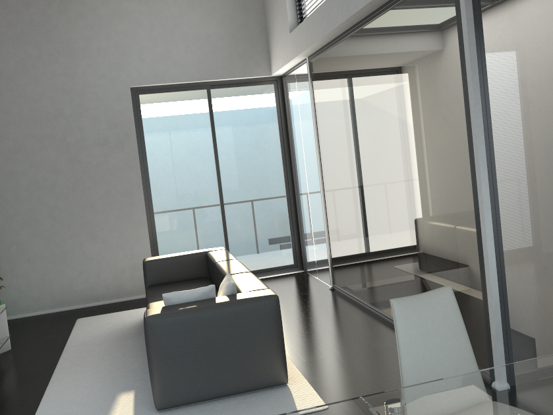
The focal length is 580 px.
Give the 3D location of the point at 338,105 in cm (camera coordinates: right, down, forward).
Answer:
(63, -103, 586)

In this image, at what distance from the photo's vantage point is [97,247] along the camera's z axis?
24.4 ft

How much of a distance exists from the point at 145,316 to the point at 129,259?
379cm

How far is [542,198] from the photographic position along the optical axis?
3.65 metres

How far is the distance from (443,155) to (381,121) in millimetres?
1033

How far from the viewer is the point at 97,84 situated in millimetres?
7337

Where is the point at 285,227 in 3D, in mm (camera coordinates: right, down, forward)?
(129, 282, 8119)

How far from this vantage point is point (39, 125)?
7.21 meters

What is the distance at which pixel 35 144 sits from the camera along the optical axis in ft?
23.7

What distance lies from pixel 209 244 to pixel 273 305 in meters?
3.93

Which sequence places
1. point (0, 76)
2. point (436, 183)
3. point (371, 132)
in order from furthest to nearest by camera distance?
point (0, 76)
point (371, 132)
point (436, 183)

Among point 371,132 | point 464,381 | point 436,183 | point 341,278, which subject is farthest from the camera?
point 341,278

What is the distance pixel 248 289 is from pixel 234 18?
4.59 metres

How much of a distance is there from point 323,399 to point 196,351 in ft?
2.93

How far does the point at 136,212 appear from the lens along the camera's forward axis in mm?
7532

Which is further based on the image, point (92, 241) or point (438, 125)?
point (92, 241)

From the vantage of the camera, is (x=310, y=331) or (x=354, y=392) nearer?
(x=354, y=392)

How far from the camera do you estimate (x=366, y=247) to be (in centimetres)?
563

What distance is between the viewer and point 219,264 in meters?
5.55

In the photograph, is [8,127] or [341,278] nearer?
[341,278]

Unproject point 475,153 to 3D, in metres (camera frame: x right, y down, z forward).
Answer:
(1.22, -0.33, 3.56)

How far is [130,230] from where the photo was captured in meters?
7.53

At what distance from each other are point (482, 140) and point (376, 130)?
1550 millimetres
